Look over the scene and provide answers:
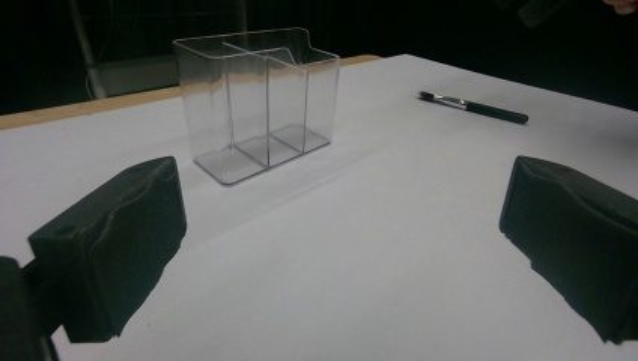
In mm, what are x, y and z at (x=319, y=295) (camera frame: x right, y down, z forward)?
(0, 64, 182)

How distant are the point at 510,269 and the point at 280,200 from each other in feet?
0.54

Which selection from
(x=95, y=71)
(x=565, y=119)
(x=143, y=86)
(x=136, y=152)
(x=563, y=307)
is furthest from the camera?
(x=143, y=86)

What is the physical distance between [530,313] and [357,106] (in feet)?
1.05

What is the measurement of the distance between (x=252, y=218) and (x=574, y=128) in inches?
16.98

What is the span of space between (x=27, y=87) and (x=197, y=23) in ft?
3.01

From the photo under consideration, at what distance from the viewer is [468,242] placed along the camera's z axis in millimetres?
226

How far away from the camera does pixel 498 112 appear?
0.43m

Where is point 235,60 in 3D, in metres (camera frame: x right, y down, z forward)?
(-0.056, -0.080, 0.218)

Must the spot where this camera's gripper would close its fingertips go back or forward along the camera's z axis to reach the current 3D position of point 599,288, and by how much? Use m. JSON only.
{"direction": "back", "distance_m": 0.047}

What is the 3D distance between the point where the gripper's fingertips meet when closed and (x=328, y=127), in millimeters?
221

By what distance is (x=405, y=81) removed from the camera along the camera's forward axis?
0.55 m

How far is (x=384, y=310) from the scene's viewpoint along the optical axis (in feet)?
0.58

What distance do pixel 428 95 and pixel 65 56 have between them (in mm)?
1950

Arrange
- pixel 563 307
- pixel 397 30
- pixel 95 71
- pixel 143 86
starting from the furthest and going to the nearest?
1. pixel 143 86
2. pixel 95 71
3. pixel 397 30
4. pixel 563 307

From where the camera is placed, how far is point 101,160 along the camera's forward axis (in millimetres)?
289

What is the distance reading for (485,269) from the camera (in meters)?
0.20

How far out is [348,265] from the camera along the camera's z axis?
202 millimetres

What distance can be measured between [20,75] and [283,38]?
1.94 m

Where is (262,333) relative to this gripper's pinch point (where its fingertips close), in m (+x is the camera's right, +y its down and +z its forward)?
(-0.033, 0.080, 0.054)

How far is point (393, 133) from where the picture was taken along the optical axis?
1.221ft

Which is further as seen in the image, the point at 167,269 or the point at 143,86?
the point at 143,86

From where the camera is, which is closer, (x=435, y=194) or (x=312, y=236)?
(x=312, y=236)

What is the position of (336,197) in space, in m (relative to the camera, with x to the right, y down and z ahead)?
(0.014, 0.014, 0.262)

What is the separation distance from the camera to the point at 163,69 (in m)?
1.70

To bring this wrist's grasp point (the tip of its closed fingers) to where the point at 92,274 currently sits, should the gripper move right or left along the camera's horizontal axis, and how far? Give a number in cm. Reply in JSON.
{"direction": "left", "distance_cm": 4.4}
